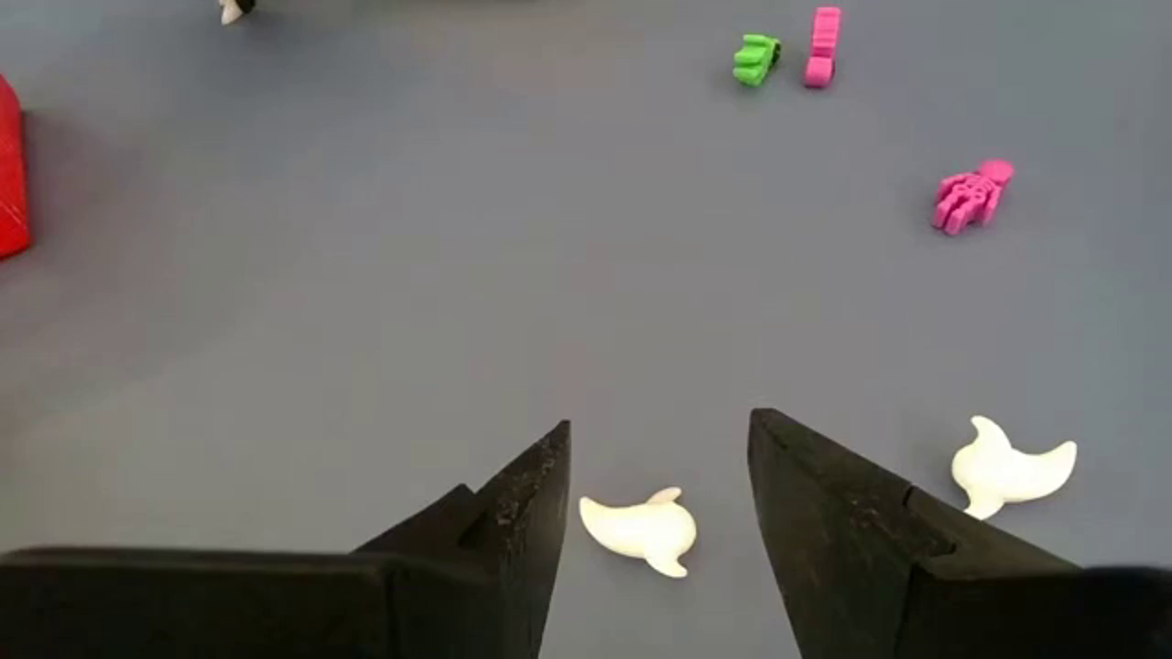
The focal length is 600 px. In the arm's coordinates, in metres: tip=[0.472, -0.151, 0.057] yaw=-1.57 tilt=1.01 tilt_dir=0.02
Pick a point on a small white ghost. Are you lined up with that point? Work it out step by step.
Small white ghost: pixel (645, 531)
Spot straight below the gripper: (637, 532)
Gap right in the image ≈ 0.002 m
Gap up in the image ≈ 0.000 m
Image right, in the arm's axes = (cos(yaw), sin(yaw)) = (cos(-1.57), sin(-1.57)) = (0.001, -1.000)
Image up, in the arm's axes = (-sin(yaw), cos(yaw)) = (1.000, 0.001)
Move = gap right * image right + gap up * image up = 0.002 * (0.001, -1.000) + 0.000 * (1.000, 0.001) = (0.000, -0.002) m
Goal = tip + move = (0.472, -0.151) + (0.000, -0.002) = (0.472, -0.153) m
Distance to move = sqrt(0.000^2 + (-0.002)^2) = 0.002 m
Lined up (within 0.02 m)? 0.002 < 0.02, so yes
